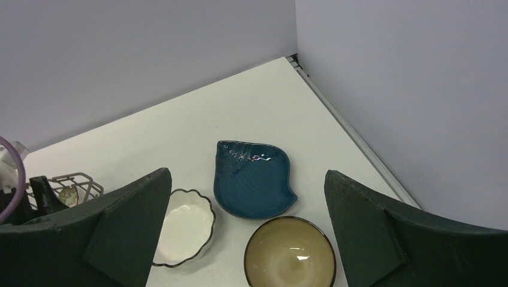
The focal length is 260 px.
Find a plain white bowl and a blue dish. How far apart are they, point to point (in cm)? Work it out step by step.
Plain white bowl: at (189, 219), depth ~ 49.8 cm
Blue dish: at (254, 194), depth ~ 49.7 cm
Gap in the image plane ~ 13.4 cm
Depth gap = 49.8 - 49.7 = 0.1 cm
Total distance = sqrt(gap in the image plane**2 + depth gap**2) = sqrt(13.4**2 + 0.1**2) = 13.4 cm
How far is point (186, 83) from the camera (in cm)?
74.0
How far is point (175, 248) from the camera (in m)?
0.47
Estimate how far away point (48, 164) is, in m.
0.68
